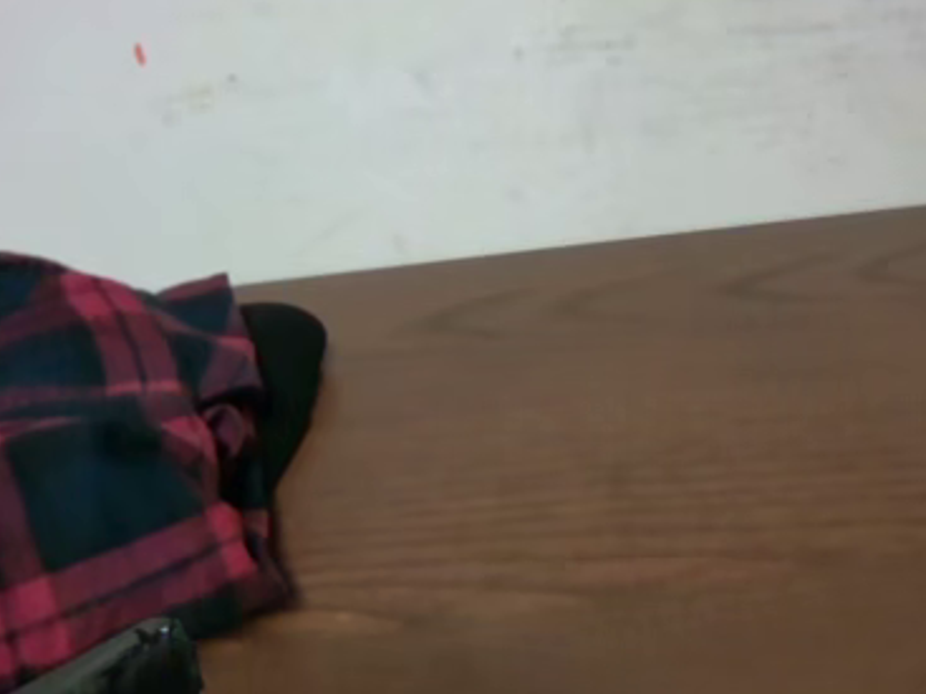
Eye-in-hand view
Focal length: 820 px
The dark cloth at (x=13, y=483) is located 9.7 inches from the end effector's fingertips.
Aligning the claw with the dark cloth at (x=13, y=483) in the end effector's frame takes 7.1 inches left and 3.1 inches down.
